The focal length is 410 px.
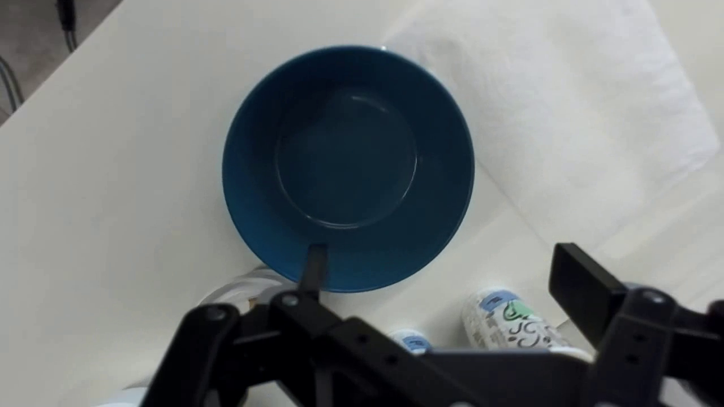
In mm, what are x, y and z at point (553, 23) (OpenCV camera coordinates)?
(152, -147, 334)

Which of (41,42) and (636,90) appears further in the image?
(41,42)

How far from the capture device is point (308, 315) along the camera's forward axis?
10.8 centimetres

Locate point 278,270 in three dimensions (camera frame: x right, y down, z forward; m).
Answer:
(-0.063, 0.048, 0.306)

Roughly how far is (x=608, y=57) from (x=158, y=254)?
1.379ft

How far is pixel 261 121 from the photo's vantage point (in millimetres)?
300

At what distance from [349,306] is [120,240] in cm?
21.3

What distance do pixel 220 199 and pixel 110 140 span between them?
94mm

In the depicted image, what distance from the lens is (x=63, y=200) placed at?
1.112 ft

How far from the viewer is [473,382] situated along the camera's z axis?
86 mm

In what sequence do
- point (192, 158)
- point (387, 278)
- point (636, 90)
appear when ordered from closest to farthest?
point (387, 278)
point (192, 158)
point (636, 90)

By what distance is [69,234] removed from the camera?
0.349m

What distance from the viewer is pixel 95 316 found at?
0.378m

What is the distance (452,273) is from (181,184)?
26.0 centimetres

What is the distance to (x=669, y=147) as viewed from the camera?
15.14 inches

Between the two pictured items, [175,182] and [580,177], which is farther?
[580,177]

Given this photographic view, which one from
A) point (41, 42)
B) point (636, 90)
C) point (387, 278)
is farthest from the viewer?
point (41, 42)

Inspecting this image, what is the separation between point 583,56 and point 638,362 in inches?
13.03

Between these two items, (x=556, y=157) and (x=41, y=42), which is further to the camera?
(x=41, y=42)

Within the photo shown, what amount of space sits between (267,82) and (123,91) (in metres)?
0.129

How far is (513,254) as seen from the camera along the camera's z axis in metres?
0.407

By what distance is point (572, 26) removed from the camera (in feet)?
1.104

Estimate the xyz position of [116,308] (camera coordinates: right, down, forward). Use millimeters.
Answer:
(-225, 94, 378)
